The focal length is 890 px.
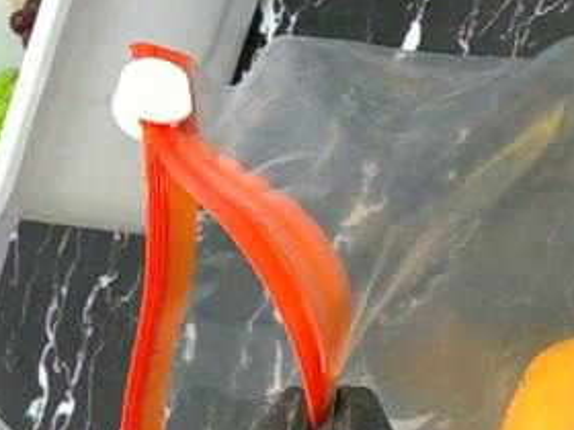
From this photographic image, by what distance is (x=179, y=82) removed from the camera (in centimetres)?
18.2

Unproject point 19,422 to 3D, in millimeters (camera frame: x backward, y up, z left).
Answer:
(-716, -166, 212)

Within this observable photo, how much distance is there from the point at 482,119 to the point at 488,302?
0.093 meters

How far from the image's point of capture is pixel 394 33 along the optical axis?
49.6 cm

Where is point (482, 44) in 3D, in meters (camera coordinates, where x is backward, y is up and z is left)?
(-0.449, 0.085, -0.099)

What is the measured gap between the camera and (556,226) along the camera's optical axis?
36.5 cm

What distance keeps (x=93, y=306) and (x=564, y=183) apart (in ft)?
1.314

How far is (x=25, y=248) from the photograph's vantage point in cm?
76.1

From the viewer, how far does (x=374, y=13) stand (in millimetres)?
512

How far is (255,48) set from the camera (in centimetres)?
58.1

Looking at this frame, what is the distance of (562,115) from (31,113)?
0.874ft

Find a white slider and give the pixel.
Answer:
[156,97]

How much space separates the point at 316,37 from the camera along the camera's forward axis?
1.772ft

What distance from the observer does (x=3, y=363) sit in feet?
2.469

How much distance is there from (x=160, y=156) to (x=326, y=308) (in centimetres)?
5.5
